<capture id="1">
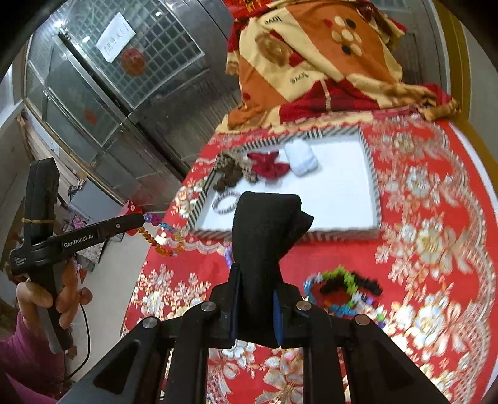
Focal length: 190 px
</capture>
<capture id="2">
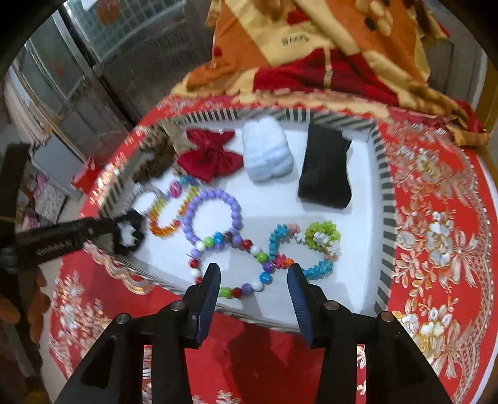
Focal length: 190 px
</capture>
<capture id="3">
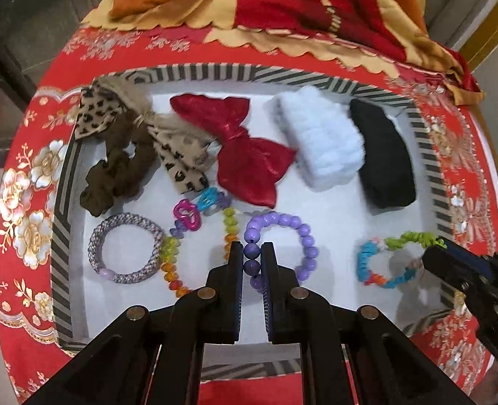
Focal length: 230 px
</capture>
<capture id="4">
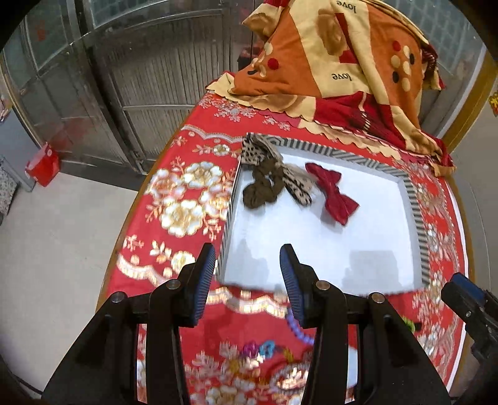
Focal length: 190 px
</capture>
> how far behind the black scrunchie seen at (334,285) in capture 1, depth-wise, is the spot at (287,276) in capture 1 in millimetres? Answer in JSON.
{"answer_mm": 50}
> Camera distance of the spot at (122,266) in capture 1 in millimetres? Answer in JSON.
{"answer_mm": 2067}
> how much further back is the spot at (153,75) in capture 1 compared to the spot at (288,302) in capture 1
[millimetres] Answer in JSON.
{"answer_mm": 588}
